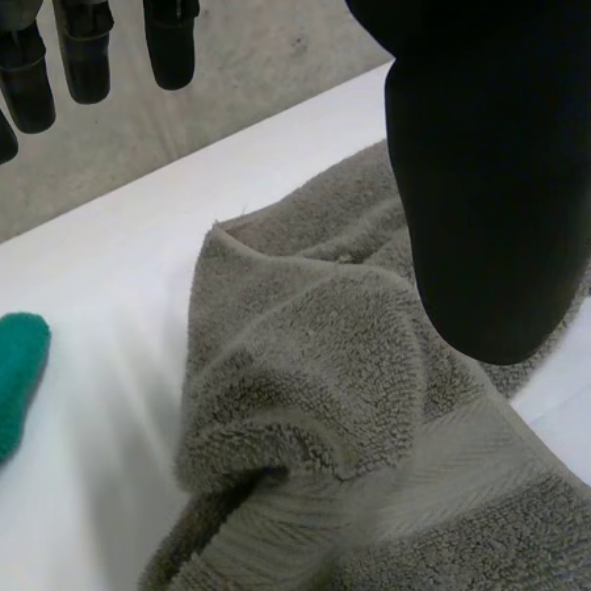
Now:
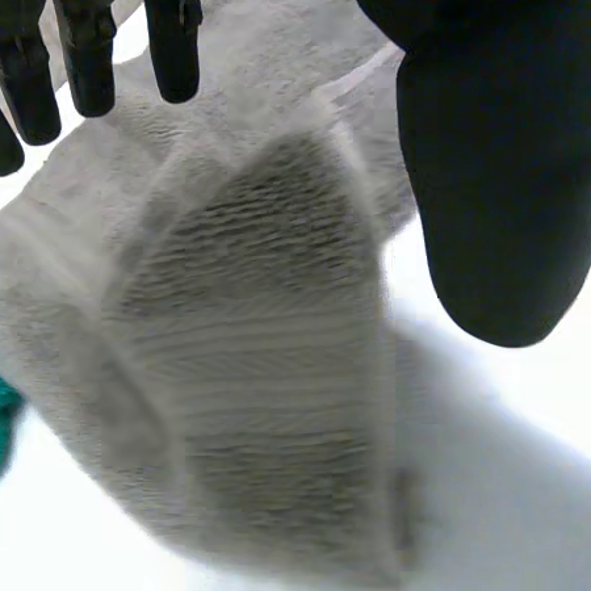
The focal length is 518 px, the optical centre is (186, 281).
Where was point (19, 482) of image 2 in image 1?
out of view
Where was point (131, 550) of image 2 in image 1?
out of view
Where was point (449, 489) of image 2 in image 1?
out of view
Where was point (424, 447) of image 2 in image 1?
out of view
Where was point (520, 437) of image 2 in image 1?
out of view
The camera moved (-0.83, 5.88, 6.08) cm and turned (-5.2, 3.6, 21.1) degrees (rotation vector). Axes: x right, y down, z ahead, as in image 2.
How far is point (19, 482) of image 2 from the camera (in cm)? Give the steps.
In image 1: out of view, so can't triangulate
Estimated depth ~ 20.8 cm
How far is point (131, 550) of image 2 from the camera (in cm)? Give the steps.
In image 1: out of view, so can't triangulate
Estimated depth ~ 17.0 cm
